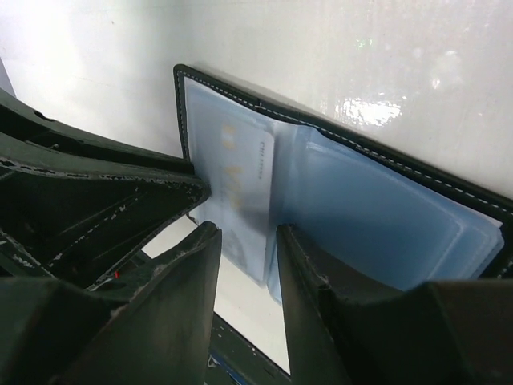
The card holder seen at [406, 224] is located 0.070 m from the end effector's fingertips.
